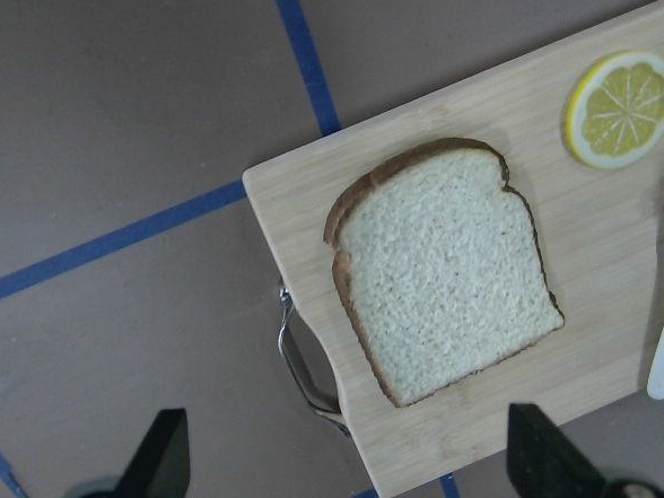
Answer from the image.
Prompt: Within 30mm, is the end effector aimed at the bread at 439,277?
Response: no

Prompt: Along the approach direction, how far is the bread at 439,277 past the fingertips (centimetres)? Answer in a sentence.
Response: The axial distance from the jaws to the bread at 439,277 is 11.0cm.

